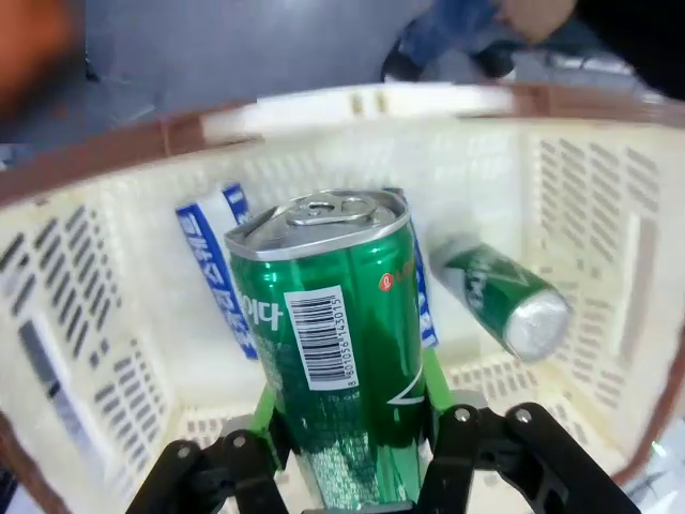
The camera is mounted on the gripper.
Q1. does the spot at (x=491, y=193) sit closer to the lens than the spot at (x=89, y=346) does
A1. no

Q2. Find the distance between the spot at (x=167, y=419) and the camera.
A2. The camera is 32.4 cm from the spot at (x=167, y=419).

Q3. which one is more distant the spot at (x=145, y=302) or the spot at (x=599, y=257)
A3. The spot at (x=145, y=302) is deeper.

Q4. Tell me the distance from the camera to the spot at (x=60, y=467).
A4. That's 16.2 cm.

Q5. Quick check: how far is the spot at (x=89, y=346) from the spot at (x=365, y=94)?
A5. They're about 24.0 cm apart.

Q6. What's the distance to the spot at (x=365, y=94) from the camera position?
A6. Approximately 12.2 cm.

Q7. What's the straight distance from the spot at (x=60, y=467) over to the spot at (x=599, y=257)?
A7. My estimate is 40.2 cm.

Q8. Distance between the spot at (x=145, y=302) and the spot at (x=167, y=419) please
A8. About 11.5 cm apart.

